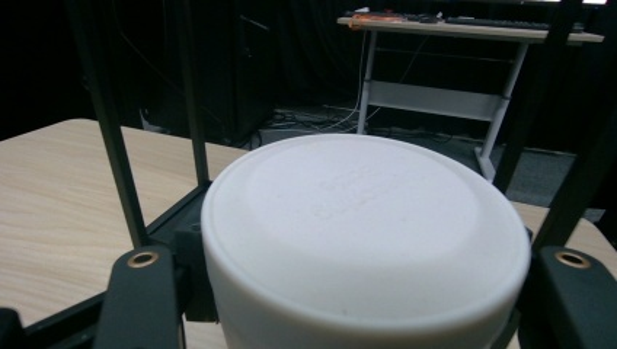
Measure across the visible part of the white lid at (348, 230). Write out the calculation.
Physical size ≈ 7.1 cm
Edge pixels: (203, 222), (527, 241)
Size in pixels = sqrt((527 - 203)^2 + (241 - 222)^2) = 325 px
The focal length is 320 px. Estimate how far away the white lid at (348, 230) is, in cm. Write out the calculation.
Distance = focal length * physical size / size in pixels = 320 * 7.1 / 325 = 7.0 cm
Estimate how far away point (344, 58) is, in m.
2.122
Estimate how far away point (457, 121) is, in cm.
215.0
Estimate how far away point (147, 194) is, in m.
0.353
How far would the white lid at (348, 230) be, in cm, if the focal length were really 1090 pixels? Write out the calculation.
Distance = focal length * physical size / size in pixels = 1090 * 7.1 / 325 = 23.8 cm
